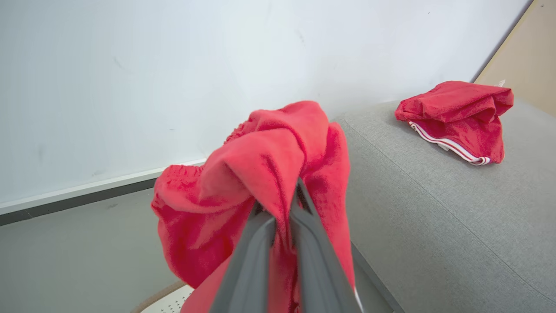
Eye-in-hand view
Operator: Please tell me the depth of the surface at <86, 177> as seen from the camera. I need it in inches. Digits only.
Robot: 21.2
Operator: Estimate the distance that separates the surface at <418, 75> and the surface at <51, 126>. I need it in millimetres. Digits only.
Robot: 1309
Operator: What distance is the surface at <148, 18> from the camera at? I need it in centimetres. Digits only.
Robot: 39.4
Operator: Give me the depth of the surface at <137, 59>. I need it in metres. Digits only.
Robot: 0.429
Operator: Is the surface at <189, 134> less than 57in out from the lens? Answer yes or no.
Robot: yes
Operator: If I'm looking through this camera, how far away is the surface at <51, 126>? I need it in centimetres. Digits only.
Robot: 42.7
